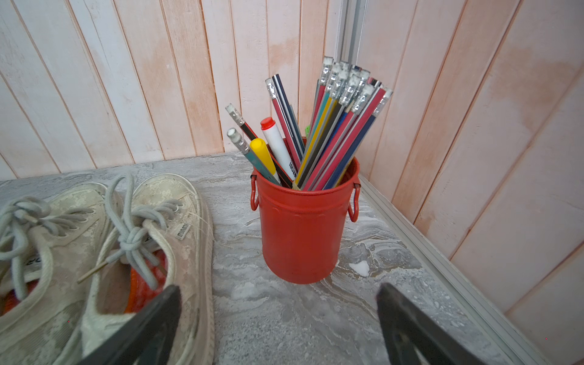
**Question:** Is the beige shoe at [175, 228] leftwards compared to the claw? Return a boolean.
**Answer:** true

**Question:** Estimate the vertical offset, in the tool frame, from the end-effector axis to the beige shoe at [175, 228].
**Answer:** Down by 42 mm.

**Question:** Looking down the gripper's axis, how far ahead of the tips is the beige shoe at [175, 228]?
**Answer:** Approx. 96 mm.

